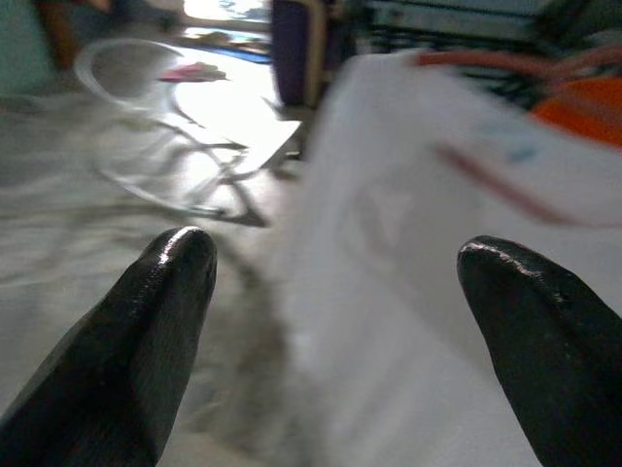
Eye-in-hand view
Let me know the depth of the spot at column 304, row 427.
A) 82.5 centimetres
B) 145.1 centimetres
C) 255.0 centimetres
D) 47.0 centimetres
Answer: A
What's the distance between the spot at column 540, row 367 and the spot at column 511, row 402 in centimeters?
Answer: 1.5 centimetres
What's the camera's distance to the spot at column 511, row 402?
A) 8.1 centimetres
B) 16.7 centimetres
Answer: A
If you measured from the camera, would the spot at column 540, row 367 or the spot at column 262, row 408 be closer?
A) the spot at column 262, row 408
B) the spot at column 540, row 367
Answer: B
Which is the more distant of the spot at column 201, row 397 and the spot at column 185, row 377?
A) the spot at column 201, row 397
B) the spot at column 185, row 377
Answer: A
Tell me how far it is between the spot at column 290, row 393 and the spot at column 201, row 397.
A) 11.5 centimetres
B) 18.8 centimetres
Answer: B
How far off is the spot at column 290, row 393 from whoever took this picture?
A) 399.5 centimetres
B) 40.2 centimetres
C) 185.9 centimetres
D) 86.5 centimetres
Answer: D
